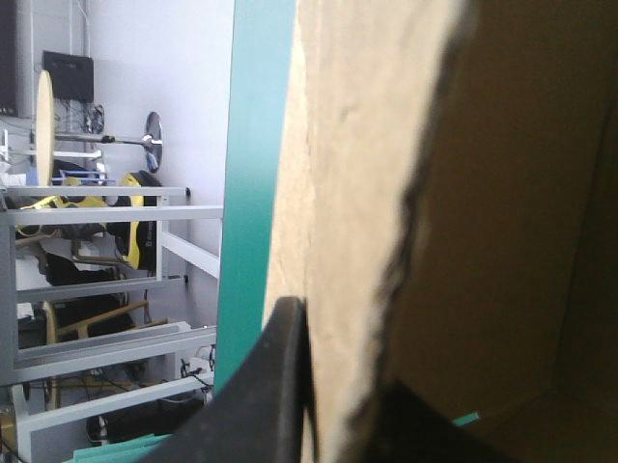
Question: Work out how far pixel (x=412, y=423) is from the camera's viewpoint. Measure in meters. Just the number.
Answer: 0.067

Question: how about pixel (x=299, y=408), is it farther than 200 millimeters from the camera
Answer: No.

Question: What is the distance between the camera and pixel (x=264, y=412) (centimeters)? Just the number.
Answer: 7.0

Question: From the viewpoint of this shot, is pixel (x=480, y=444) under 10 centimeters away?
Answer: Yes.

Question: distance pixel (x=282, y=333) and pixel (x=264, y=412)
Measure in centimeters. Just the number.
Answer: 2.6

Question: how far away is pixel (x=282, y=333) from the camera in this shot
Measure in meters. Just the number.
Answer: 0.096

